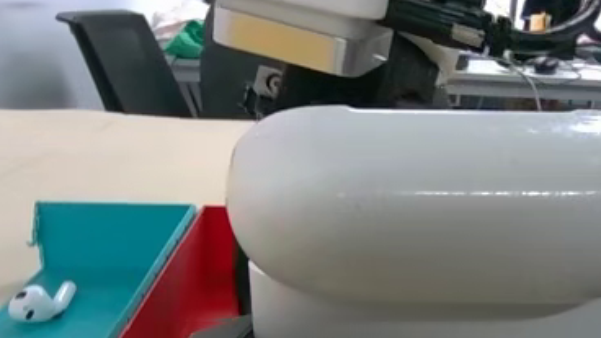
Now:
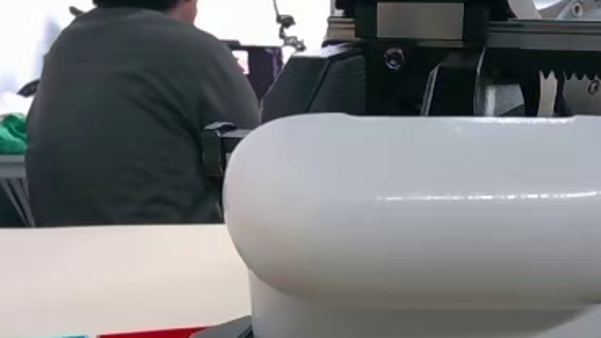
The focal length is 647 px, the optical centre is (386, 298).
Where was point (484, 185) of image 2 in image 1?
moved
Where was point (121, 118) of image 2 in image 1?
hidden
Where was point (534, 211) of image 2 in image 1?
moved
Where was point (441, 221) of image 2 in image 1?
moved
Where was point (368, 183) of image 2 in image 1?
moved
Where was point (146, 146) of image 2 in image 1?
hidden
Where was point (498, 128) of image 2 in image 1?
on the gripper
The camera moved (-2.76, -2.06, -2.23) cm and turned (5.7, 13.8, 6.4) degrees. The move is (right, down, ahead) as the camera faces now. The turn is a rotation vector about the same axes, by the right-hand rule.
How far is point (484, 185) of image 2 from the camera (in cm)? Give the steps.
Match in image 1: it moved, so can't triangulate
Depth by eye ≈ 7.1 cm
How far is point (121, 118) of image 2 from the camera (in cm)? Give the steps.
Match in image 1: hidden, so can't triangulate
Depth by eye ≈ 98.3 cm
